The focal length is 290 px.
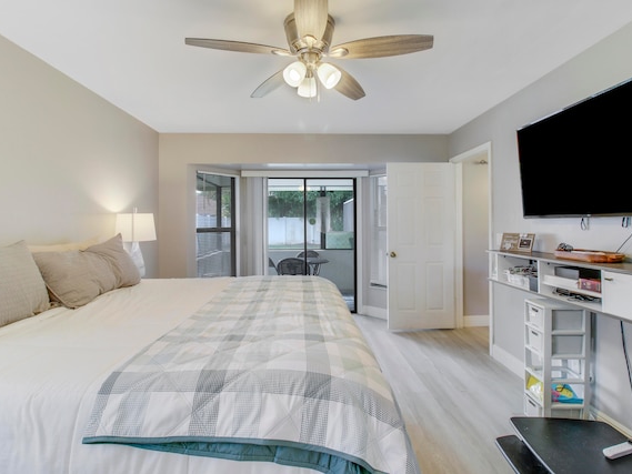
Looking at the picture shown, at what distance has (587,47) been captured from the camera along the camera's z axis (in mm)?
1883

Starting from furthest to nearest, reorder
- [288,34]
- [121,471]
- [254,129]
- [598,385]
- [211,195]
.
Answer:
[211,195]
[254,129]
[598,385]
[288,34]
[121,471]

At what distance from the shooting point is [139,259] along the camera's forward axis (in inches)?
109

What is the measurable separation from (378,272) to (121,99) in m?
3.56

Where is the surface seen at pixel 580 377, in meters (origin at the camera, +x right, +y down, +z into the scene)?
(1.64, 0.88, 1.86)

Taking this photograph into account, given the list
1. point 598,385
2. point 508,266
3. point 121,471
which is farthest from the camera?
point 508,266

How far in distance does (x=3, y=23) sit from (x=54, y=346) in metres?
1.86

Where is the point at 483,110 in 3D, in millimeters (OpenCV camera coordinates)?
(1645, -1243, 2927)

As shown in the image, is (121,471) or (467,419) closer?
(121,471)

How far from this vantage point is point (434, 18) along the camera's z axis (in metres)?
1.63

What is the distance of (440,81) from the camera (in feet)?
7.66

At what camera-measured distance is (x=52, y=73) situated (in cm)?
209

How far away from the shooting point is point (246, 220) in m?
4.50

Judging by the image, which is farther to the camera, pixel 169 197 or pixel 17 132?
pixel 169 197

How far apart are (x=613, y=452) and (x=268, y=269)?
3.84 meters

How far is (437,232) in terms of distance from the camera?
355cm

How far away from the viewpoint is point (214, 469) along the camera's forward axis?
2.75ft

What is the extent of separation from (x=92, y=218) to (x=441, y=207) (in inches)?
142

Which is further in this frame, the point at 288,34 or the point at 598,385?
the point at 598,385

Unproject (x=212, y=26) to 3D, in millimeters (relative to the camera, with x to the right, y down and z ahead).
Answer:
(-593, -1210, 1676)

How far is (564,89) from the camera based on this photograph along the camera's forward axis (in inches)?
81.2

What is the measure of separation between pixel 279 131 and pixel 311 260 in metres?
2.14

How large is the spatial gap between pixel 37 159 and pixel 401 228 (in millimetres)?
3349
